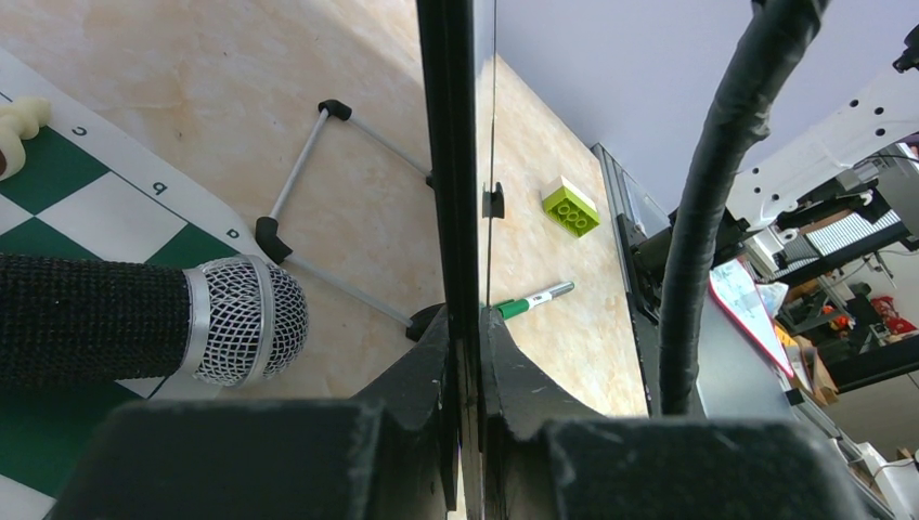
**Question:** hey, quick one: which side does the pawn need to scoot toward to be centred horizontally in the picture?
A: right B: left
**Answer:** A

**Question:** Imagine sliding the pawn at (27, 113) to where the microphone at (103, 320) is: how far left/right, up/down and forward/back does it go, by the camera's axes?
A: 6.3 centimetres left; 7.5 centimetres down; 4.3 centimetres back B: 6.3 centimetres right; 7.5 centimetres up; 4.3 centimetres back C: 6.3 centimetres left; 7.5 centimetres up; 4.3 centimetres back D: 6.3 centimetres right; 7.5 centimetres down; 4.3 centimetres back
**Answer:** D

